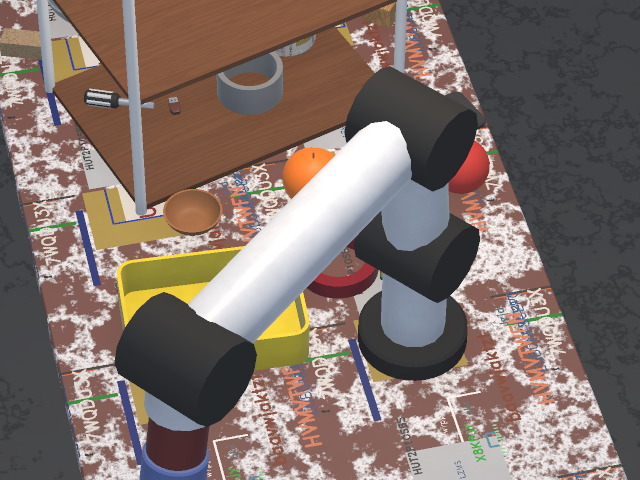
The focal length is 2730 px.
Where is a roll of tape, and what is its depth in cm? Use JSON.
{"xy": [256, 94], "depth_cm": 374.9}
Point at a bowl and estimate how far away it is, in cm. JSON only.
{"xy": [192, 211], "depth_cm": 366.1}
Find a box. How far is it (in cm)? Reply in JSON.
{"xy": [21, 44], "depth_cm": 384.2}
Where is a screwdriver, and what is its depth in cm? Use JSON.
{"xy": [108, 99], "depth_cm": 376.8}
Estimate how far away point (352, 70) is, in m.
3.838
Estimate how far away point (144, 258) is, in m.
3.530
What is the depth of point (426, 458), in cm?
339.0
